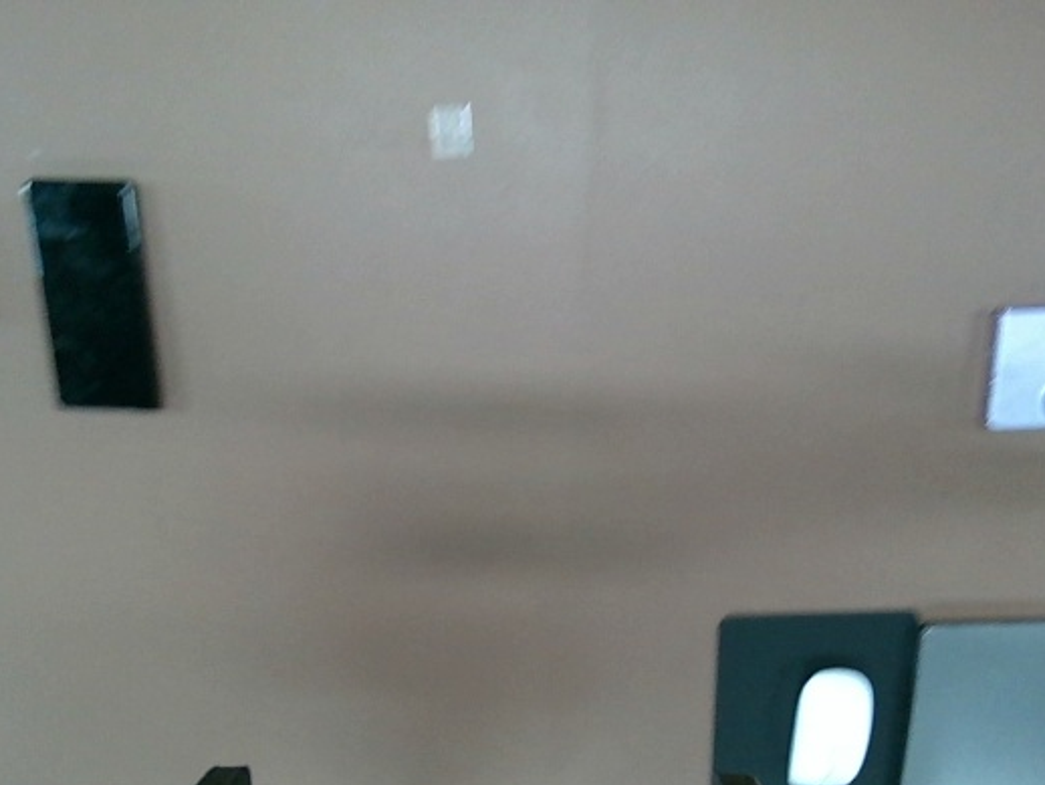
If this photo were mirrored left to right, would the long black phone end up on the right half?
[A] no [B] yes
[B]

Relative to the long black phone, is the camera's pointing error a leftward one?
[A] no [B] yes
[A]

